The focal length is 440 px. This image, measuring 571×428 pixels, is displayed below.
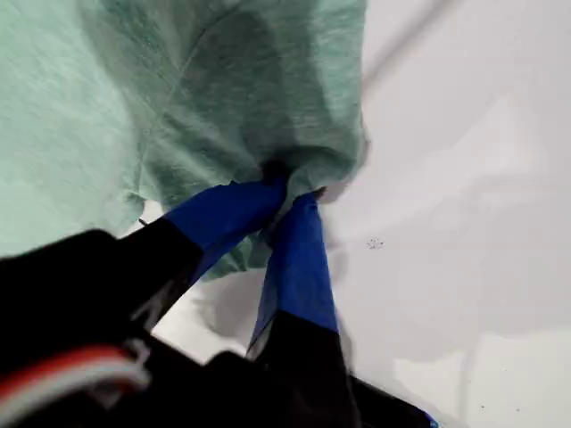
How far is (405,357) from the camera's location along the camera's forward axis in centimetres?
21.7

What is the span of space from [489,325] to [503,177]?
0.074 metres

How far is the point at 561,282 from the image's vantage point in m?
0.167

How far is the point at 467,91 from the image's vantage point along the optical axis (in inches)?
5.32

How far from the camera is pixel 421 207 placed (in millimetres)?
163

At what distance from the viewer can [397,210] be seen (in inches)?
6.56

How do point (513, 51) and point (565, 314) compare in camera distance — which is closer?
point (513, 51)

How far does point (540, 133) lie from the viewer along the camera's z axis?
0.449 ft

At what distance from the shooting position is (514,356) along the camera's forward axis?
0.647 feet

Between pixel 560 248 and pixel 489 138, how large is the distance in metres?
0.052

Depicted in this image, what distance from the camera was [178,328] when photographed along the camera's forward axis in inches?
10.39

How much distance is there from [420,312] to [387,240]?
43 mm

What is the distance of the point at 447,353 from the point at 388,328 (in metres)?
0.030

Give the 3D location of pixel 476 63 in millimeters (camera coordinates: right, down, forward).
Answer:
(57, -44, 130)

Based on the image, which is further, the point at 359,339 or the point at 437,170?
the point at 359,339

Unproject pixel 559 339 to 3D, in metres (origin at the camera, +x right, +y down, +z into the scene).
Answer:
(0.115, 0.052, 0.184)

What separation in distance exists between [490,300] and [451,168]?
0.213 feet

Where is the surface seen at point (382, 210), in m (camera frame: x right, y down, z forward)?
(0.038, -0.001, 0.168)

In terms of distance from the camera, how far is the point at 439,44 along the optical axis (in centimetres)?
13.0

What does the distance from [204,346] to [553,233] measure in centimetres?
19.7
